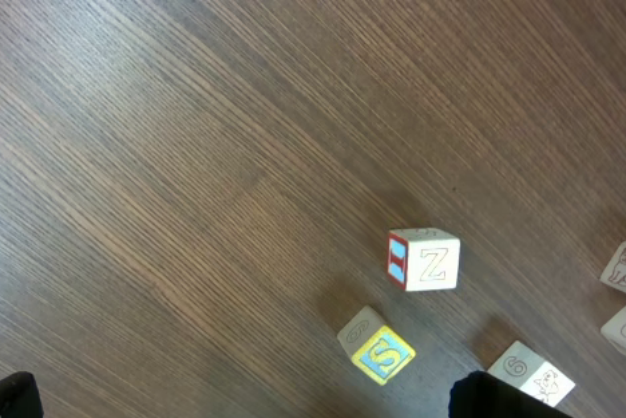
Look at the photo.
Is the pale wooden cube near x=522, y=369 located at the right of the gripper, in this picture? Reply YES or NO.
YES

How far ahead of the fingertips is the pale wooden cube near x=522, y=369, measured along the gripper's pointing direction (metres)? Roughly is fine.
0.14 m

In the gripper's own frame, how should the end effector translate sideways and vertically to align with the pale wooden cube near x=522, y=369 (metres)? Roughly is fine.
0.17 m to the right, 0.12 m down

